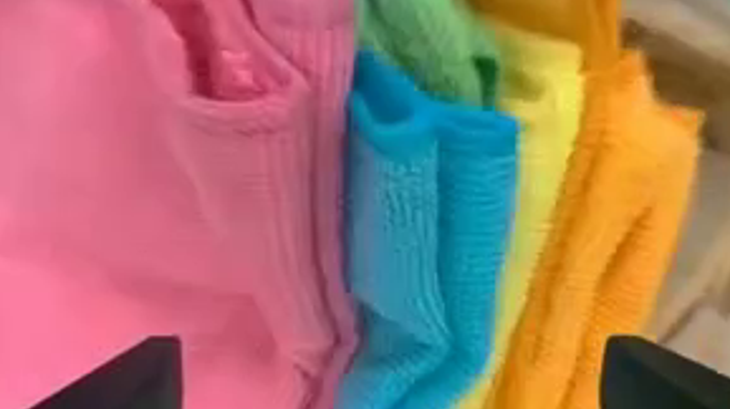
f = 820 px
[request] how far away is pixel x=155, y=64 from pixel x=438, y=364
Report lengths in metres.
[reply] 0.079 m
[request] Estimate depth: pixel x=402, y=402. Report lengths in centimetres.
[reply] 16.7 cm
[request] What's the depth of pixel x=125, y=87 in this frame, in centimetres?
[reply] 15.5 cm
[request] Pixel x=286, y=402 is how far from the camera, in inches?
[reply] 6.3 in
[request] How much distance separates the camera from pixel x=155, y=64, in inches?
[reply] 5.8 in
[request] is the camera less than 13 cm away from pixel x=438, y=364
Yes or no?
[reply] No
